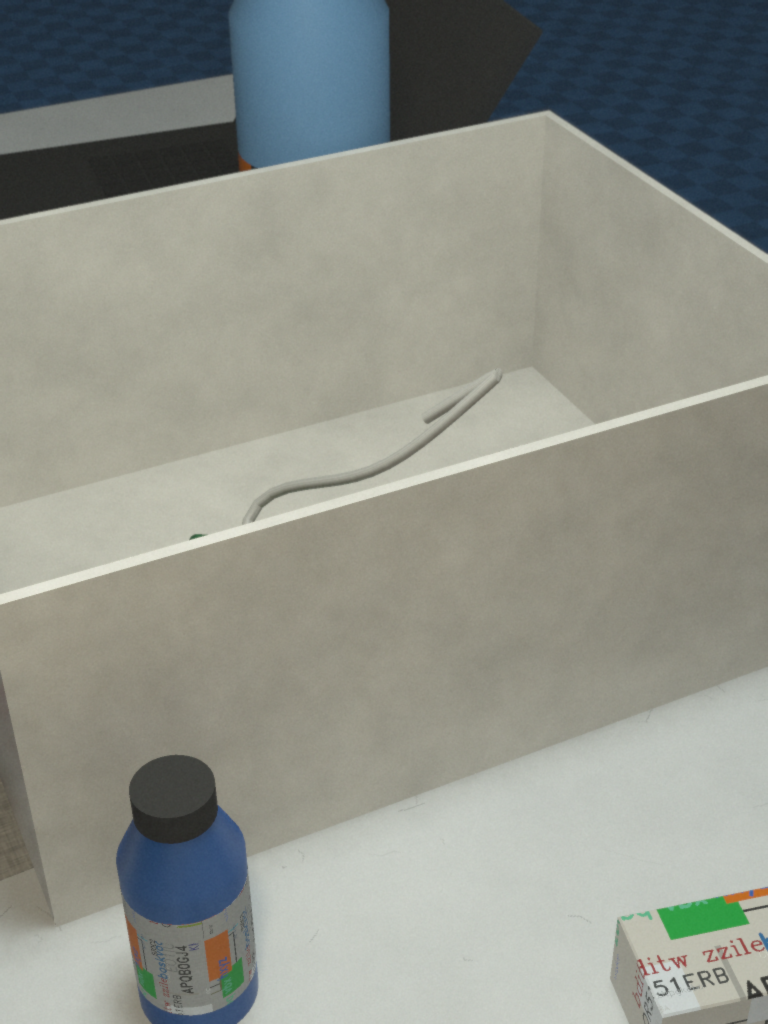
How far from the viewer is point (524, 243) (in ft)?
2.988

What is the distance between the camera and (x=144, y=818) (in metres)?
0.520

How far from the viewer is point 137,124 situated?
1.306 meters

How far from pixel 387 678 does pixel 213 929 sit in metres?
0.131

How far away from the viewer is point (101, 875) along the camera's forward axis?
0.614 metres

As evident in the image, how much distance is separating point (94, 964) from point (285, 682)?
0.137 metres

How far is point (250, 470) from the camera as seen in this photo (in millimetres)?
876

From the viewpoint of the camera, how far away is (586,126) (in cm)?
316.4

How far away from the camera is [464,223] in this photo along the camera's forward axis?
2.898 ft

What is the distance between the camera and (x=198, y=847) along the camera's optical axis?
52.8 cm

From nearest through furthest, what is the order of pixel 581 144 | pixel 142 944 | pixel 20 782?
pixel 142 944
pixel 20 782
pixel 581 144

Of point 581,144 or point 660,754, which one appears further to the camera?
point 581,144

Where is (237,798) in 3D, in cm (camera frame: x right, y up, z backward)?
(-6.1, -11.8, -62.5)

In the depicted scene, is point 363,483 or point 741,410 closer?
point 741,410

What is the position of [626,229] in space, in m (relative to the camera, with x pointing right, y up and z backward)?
(0.132, 0.154, -0.822)

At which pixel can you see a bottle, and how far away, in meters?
(187, 897), 0.530 meters

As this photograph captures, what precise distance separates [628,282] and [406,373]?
15.7 centimetres

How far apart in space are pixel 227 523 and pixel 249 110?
0.748ft
